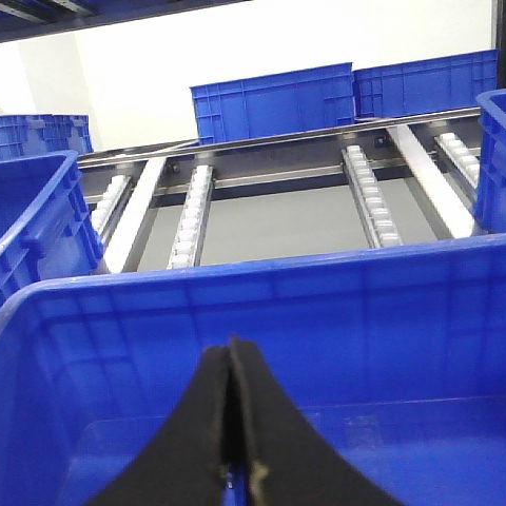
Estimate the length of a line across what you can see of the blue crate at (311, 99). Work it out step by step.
Actual size: about 41.9 cm
Edge pixels: (196, 117), (351, 93)
Apparent size = sqrt((351 - 196)^2 + (117 - 93)^2) = 157 px
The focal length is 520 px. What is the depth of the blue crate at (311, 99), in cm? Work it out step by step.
Depth = focal length * actual size / apparent size = 520 * 41.9 / 157 = 138.8 cm
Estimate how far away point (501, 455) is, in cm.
41.5
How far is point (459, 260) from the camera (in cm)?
39.0
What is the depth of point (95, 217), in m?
0.930
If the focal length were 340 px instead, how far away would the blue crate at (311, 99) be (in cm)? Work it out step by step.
Depth = focal length * actual size / apparent size = 340 * 41.9 / 157 = 90.7 cm
